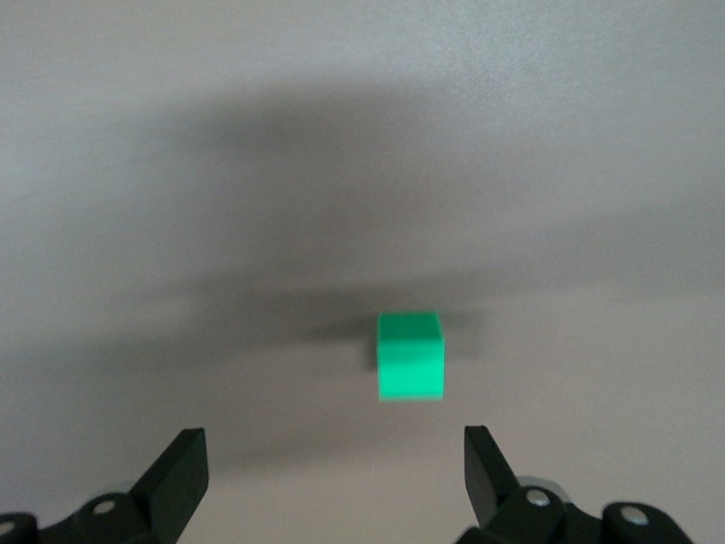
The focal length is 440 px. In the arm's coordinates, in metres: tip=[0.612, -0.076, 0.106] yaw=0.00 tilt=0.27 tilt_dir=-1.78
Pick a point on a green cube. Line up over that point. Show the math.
Green cube: pixel (411, 346)
Spot straight below the gripper: (355, 304)
Error right in the picture ≈ 0.033 m
Error up in the picture ≈ -0.006 m
Picture right, in the arm's axes = (cos(yaw), sin(yaw)) = (cos(0.00), sin(0.00)) = (1.000, 0.000)
Picture up, in the arm's axes = (-sin(yaw), cos(yaw)) = (0.000, 1.000)
Move = error right · picture right + error up · picture up = 0.033 · (1.000, 0.000) + (-0.006) · (0.000, 1.000) = (0.033, -0.006) m
Goal = tip + move = (0.612, -0.076) + (0.033, -0.006) = (0.645, -0.082) m
Distance to move = √(0.033² + (-0.006)²) = 0.034 m
Lined up already (within 0.02 m)? 0.034 ≥ 0.02, so no
